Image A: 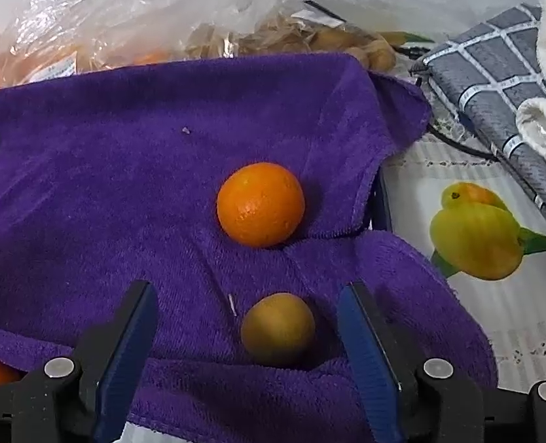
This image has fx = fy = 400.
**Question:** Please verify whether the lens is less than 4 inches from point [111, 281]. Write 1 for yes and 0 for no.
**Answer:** 0

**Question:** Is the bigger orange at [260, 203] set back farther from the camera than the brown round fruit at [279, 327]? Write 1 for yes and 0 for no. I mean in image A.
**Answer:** 1

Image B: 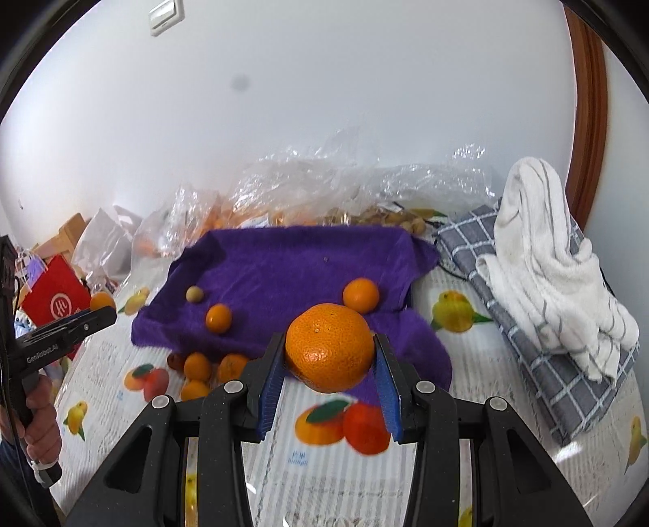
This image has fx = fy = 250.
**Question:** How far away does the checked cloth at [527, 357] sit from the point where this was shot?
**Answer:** About 6.9 inches.

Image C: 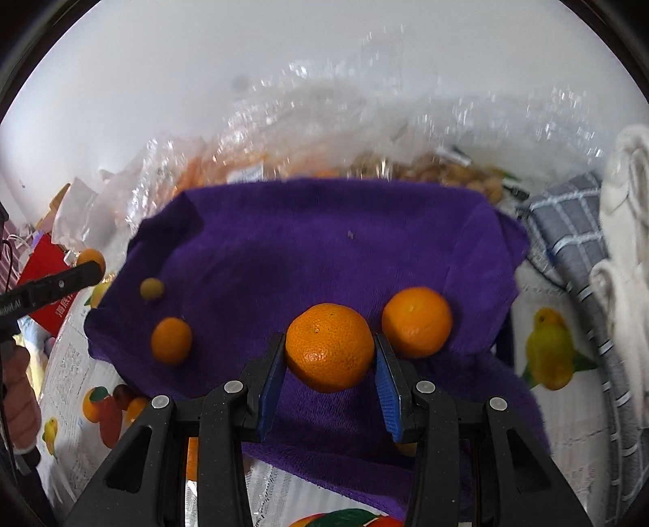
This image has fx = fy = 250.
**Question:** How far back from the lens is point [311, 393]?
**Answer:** About 5.2 inches.

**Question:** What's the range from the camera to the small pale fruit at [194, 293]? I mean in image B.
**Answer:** About 12.1 inches.

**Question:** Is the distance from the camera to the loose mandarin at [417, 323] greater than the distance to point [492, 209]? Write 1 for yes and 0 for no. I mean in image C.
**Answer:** 0

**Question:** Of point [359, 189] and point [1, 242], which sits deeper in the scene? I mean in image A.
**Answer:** Point [1, 242].

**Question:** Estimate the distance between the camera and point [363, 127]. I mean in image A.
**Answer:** About 7.5 inches.

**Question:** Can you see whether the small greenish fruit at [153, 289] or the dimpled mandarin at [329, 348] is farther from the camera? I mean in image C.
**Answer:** The small greenish fruit.

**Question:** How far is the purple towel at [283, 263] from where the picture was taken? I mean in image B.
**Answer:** About 14.1 inches.

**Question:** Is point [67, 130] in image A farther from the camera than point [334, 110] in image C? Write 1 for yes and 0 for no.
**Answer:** 1

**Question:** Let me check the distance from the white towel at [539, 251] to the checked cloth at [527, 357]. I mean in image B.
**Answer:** About 4.2 inches.

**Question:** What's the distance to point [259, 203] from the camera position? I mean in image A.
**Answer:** About 6.6 inches.

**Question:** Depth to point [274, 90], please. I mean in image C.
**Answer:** About 8.8 inches.

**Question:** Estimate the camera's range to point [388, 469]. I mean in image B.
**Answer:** About 6.0 inches.

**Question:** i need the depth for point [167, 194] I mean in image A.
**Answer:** About 8.5 inches.

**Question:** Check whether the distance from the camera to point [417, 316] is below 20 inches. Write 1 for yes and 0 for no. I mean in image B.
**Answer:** 1

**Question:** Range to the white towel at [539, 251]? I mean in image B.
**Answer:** About 7.5 inches.

